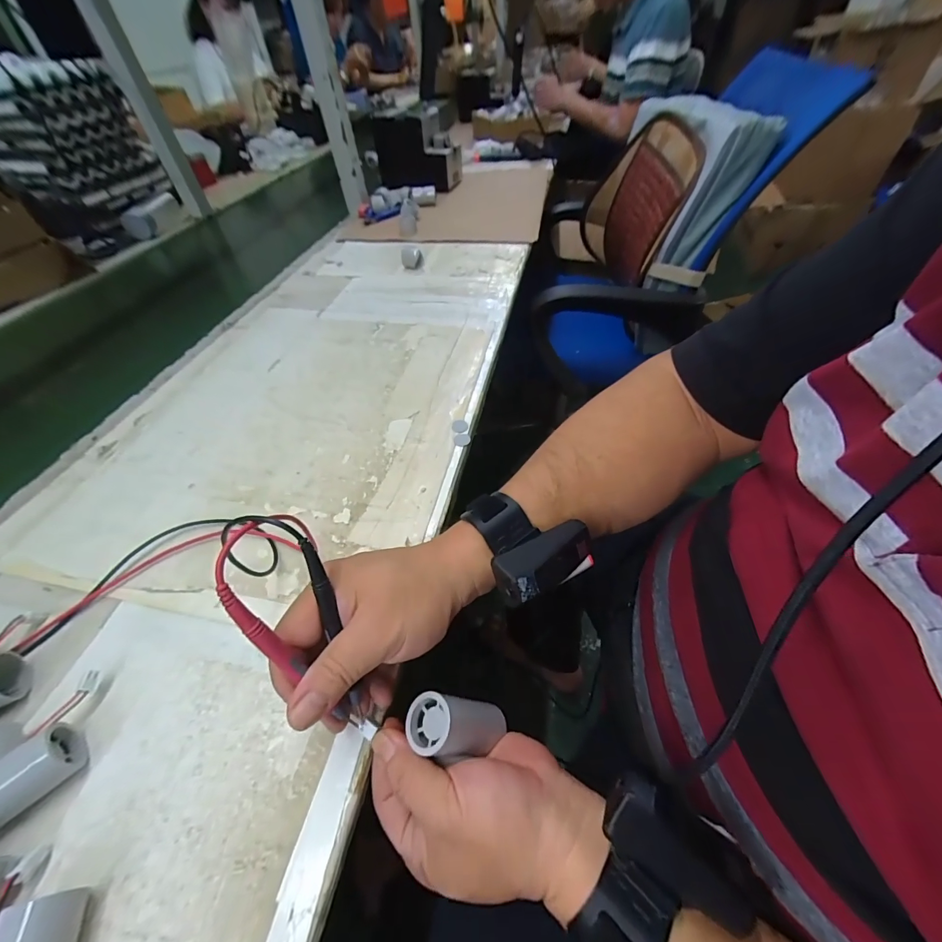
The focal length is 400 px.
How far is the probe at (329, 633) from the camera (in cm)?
23.7
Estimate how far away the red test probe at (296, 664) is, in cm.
22.3
